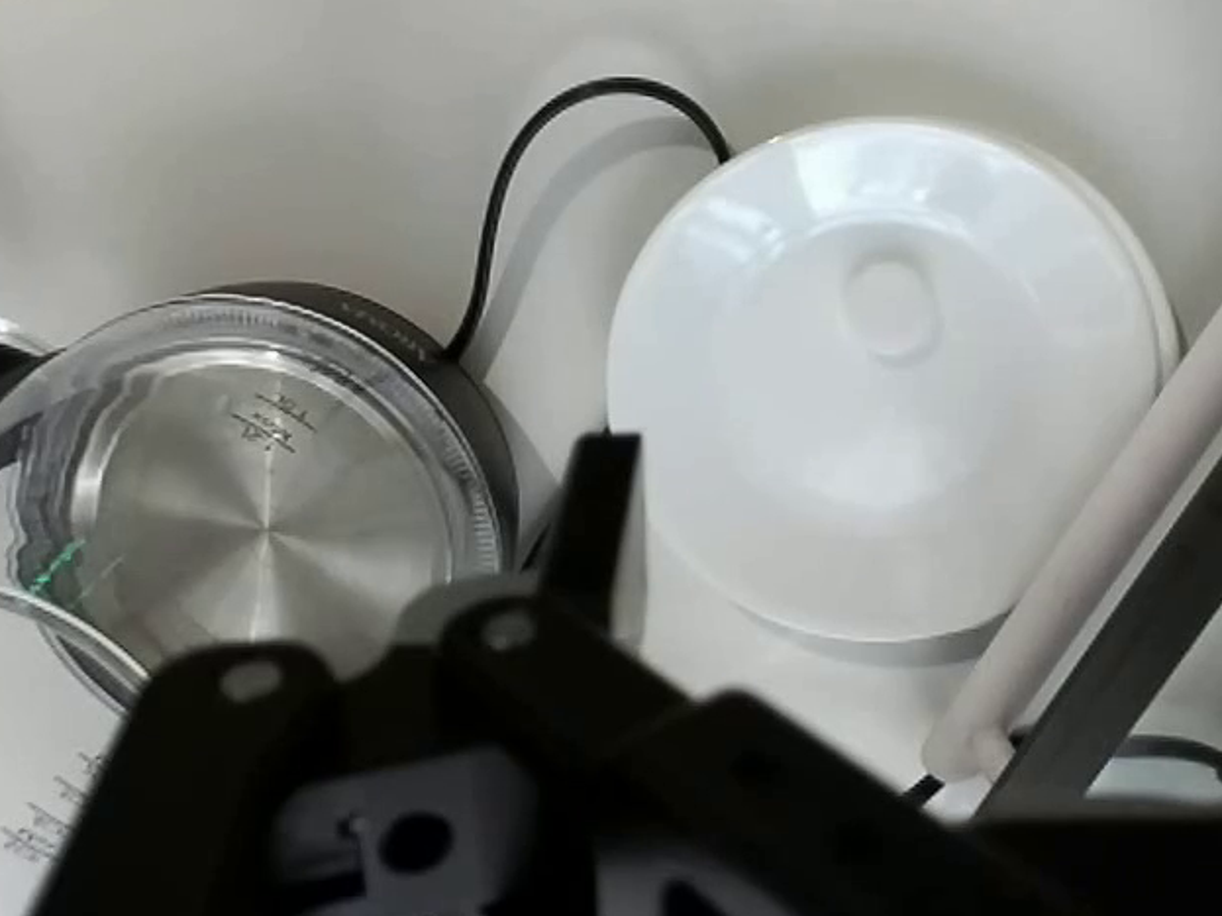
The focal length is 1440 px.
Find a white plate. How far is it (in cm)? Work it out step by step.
Location: (883, 328)
Opposite edges: (717, 584), (1020, 145)
Apparent span = √((1020 - 717)² + (584 - 145)²) = 533 px
Actual span ≈ 17.4 cm
Distance = focal length × actual span / apparent span = 1440 × 17.4 / 533 = 47.0 cm
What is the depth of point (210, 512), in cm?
41.6
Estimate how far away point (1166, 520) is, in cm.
44.2
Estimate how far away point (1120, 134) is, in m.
0.44
